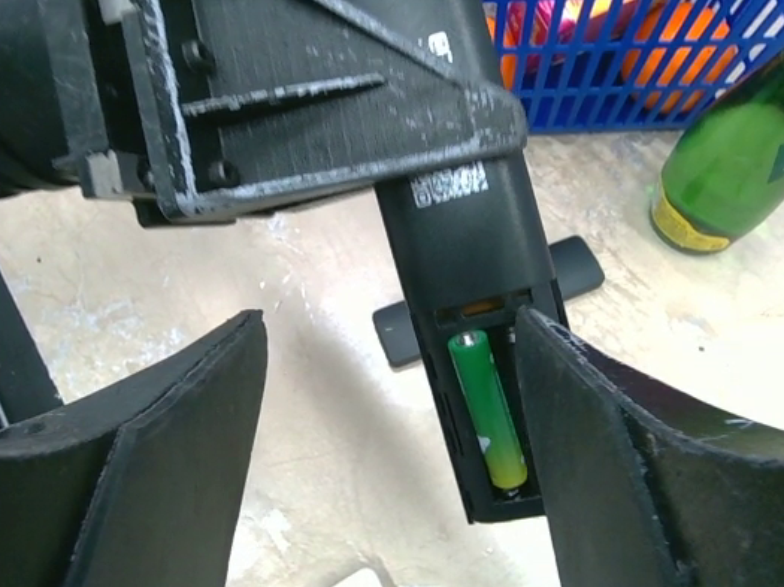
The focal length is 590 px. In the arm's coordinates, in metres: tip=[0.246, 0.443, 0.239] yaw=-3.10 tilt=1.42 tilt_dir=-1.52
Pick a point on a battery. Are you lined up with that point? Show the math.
Battery: pixel (471, 353)
Where the gripper would land if it went straight down: (411, 479)
Gap right in the image ≈ 0.020 m
Gap up in the image ≈ -0.009 m (as if seen from straight overhead; perspective puts the point's pixel above the landing spot)
Image right, in the arm's axes = (cos(yaw), sin(yaw)) = (cos(-3.10), sin(-3.10)) = (-0.999, -0.042)
Image up, in the arm's axes = (-sin(yaw), cos(yaw)) = (0.042, -0.999)
Move = gap right × image right + gap up × image up = 0.020 × (-0.999, -0.042) + (-0.009) × (0.042, -0.999) = (-0.020, 0.008) m
Target = tip + move = (0.246, 0.443) + (-0.020, 0.008) = (0.226, 0.451) m
Length of the move = √((-0.020)² + 0.008²) = 0.022 m
Lined up (within 0.02 m)? 0.022 ≥ 0.02, so no
